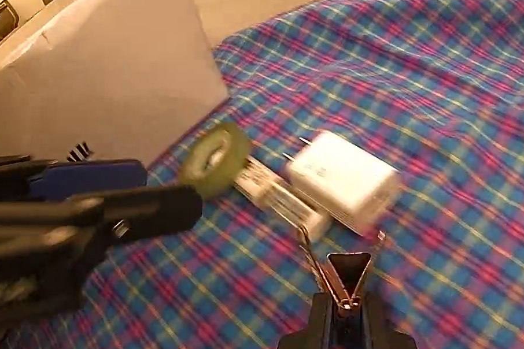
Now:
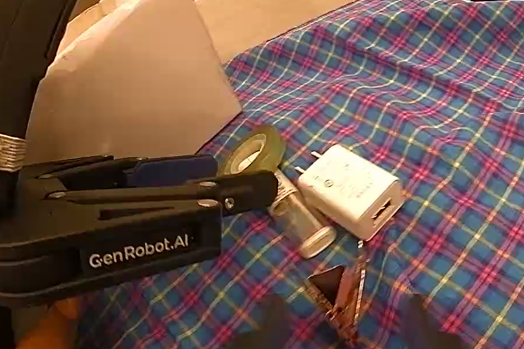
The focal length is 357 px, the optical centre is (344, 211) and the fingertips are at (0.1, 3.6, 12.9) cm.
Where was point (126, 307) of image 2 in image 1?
[100, 302]
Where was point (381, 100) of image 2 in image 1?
[375, 88]
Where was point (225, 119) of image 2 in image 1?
[211, 105]
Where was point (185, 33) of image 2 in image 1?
[173, 11]
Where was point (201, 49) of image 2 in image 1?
[189, 30]
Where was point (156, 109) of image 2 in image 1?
[138, 92]
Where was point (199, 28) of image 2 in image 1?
[188, 7]
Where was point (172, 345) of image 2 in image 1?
[150, 343]
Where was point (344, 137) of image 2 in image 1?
[336, 125]
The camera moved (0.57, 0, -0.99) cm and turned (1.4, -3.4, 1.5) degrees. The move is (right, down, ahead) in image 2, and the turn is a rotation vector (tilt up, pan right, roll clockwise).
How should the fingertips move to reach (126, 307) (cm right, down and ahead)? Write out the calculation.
Same point in image 1: (100, 302)
Lens distortion: too large to triangulate
Depth by eye ≈ 17.2 cm
Right of the camera ≈ -12.5 cm
Down from the camera ≈ 5.5 cm
Offset = (right, down, depth) − fingertips = (-12.5, 5.5, 17.2) − (0.1, 3.6, 12.9) = (-12.6, 1.9, 4.3) cm
Between the fingers? no
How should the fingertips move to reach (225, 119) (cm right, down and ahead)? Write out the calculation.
Same point in image 1: (211, 105)
Lens distortion: too large to triangulate
Depth by eye ≈ 24.8 cm
Right of the camera ≈ -8.8 cm
Down from the camera ≈ -6.8 cm
Offset = (right, down, depth) − fingertips = (-8.8, -6.8, 24.8) − (0.1, 3.6, 12.9) = (-8.9, -10.4, 11.9) cm
Between the fingers? no
